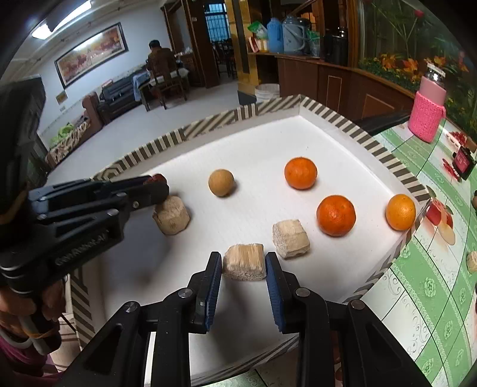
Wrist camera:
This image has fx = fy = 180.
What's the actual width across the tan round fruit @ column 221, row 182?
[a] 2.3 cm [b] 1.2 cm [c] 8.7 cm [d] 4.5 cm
[a]

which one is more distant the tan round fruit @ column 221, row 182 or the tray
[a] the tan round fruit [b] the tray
[b]

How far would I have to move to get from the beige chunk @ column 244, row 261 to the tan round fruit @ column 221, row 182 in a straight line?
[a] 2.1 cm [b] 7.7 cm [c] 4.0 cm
[b]

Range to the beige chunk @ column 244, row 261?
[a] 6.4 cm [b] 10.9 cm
[b]

